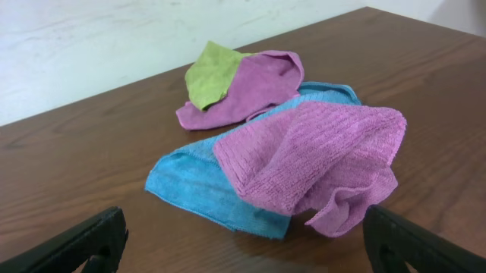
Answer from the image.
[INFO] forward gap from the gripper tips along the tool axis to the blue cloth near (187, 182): 7.1 inches
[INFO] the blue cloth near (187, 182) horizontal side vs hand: left
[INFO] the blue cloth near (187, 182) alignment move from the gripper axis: left by 2.6 inches, down by 4.3 inches
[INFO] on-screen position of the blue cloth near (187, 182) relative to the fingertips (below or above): above
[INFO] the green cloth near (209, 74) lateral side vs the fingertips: left
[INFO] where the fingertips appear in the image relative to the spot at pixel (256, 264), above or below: above
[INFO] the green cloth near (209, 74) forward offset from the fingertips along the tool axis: 14.6 inches
